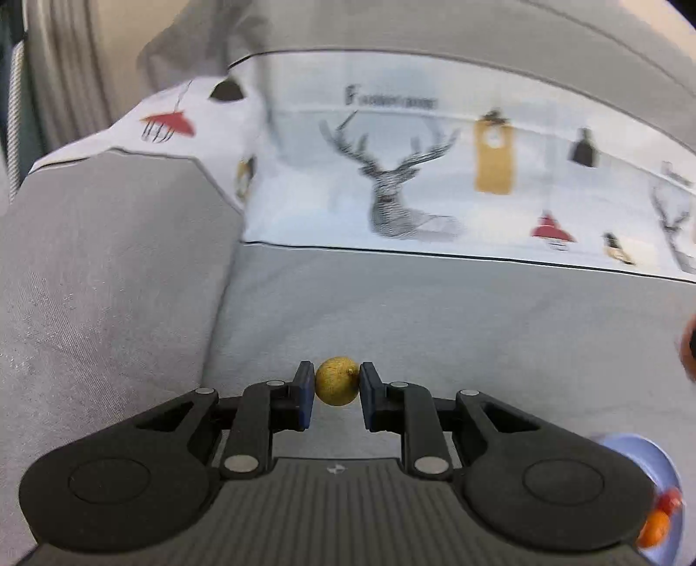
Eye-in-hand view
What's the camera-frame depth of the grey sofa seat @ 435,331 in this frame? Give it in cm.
about 30.6 cm
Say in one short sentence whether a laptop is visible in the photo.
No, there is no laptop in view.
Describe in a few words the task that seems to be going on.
Moving small fruit with a gripper
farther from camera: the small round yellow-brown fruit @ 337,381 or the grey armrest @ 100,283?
the grey armrest
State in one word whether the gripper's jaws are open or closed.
Closed
